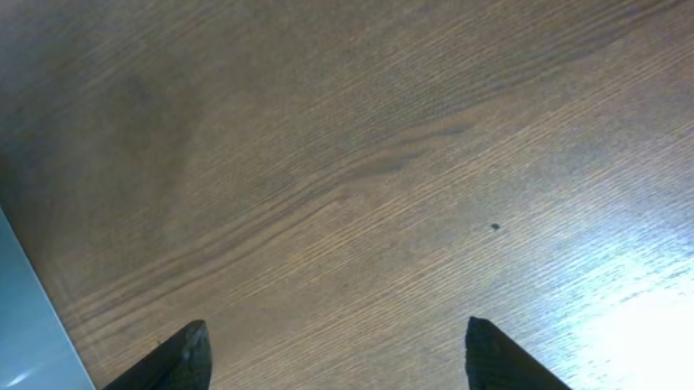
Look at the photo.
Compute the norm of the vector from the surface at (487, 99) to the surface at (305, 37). Approximately 0.139 m.
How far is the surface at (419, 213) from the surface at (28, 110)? Just about 0.323 m.
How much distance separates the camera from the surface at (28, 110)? I'd estimate 0.331 m.
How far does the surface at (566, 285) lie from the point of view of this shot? Approximately 0.291 m.
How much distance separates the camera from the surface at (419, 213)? The surface at (419, 213) sits about 0.301 m away.
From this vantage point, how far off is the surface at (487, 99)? About 0.300 m.
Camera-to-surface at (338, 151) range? That's 0.307 m.
